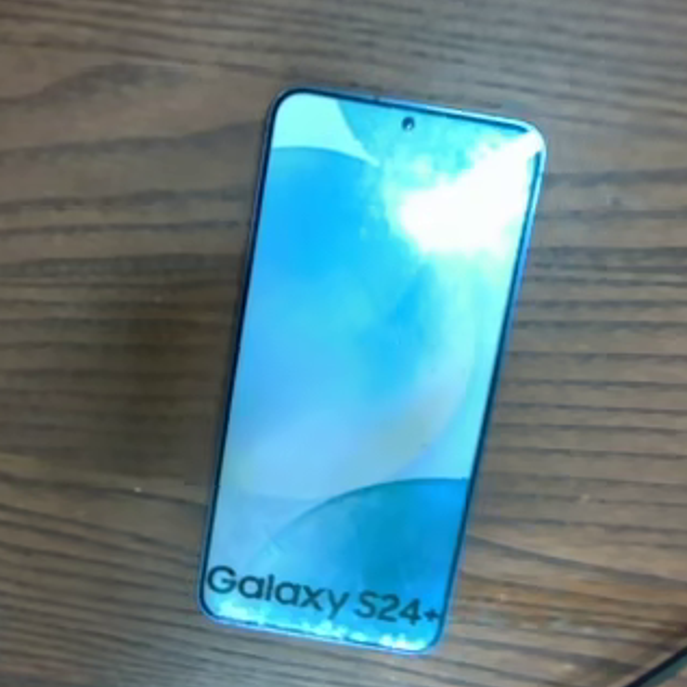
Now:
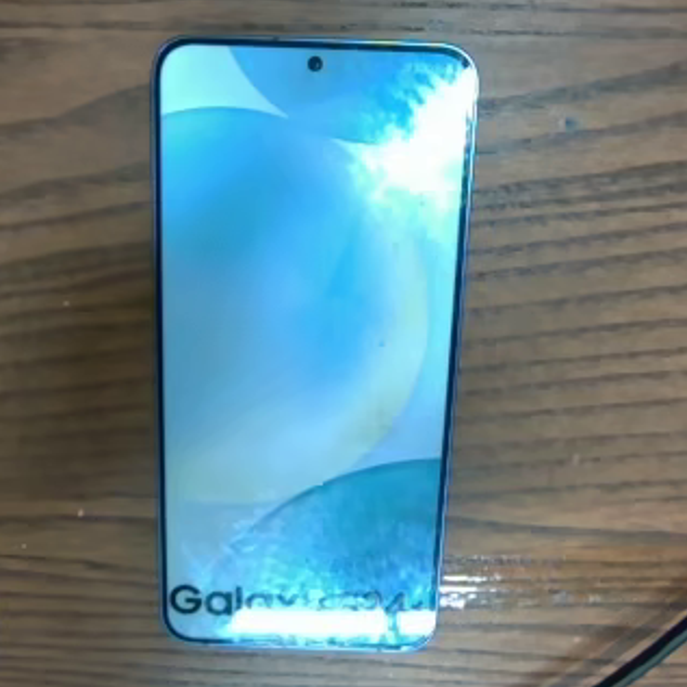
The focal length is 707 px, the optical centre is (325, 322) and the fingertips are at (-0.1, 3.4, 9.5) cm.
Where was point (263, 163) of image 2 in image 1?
[349, 202]
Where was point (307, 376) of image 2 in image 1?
[362, 392]
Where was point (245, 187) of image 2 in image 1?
[332, 220]
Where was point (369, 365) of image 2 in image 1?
[418, 389]
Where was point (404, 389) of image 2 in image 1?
[445, 413]
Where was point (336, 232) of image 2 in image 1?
[404, 270]
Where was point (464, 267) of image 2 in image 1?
[512, 314]
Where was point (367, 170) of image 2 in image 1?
[438, 220]
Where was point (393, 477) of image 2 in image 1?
[424, 492]
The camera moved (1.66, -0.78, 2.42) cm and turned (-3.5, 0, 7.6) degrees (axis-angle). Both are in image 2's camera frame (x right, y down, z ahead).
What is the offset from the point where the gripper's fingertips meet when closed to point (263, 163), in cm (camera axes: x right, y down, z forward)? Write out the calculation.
In image 1: (349, 202)
Lens distortion: small
Corrected for the turn = (349, 202) rotated by (3.5, 0, -7.6) degrees = (330, 155)
Parallax in x = 330 - 263 = 67 px
Pixels from centre = 330 - 325 = 5 px
Depth = (focal length * move right - pixels from centre * move ahead) / parallax = (707 * 1.66 - 5 * 2.42) / 67 = (1173.62 - 12.1) / 67 = 1161.52 / 67 = 17.3 cm
Right of the camera = (x - centre x) * depth / focal length = (263 - 325) * 17.3 / 707 = -1.5 cm
Down from the camera = (y - centre y) * depth / focal length = (163 - 322) * 17.3 / 707 = -3.9 cm
From the fingertips = (right, down, depth) - fingertips = (-1.5, -3.9, 17.3) - (-0.1, 3.4, 9.5) = (-1.4, -7.3, 7.8) cm
Between the fingers? no
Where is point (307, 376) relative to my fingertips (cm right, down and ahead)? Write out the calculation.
In image 1: (362, 392)
Lens distortion: small
Corrected for the turn = (362, 392) rotated by (3.5, 0, -7.6) degrees = (368, 343)
Parallax in x = 368 - 307 = 61 px
Pixels from centre = 368 - 325 = 43 px
Depth = (focal length * move right - pixels from centre * move ahead) / parallax = (707 * 1.66 - 43 * 2.42) / 61 = (1173.62 - 104.06) / 61 = 1069.56 / 61 = 17.5 cm
Right of the camera = (x - centre x) * depth / focal length = (307 - 325) * 17.5 / 707 = -0.4 cm
Down from the camera = (y - centre y) * depth / focal length = (376 - 322) * 17.5 / 707 = 1.3 cm
From the fingertips = (right, down, depth) - fingertips = (-0.4, 1.3, 17.5) - (-0.1, 3.4, 9.5) = (-0.3, -2.1, 8.0) cm
Between the fingers? no
